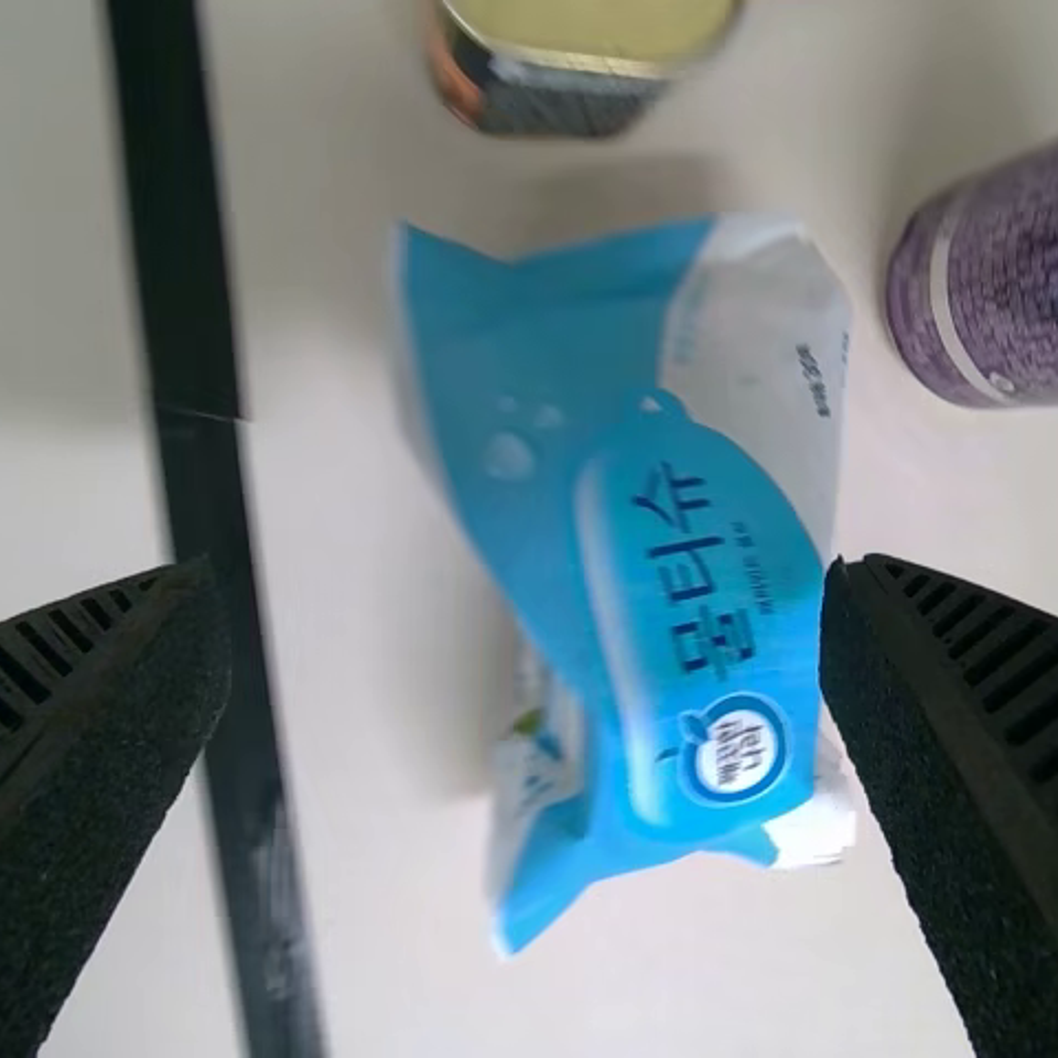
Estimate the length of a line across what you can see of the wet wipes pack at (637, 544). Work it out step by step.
Actual span ≈ 11.3 cm
Edges: (618, 237), (657, 862)
Apparent span = √((657 − 618)² + (862 − 237)²) = 626 px
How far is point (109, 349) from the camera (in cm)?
17.8
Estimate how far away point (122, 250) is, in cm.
17.7
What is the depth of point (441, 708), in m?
0.202
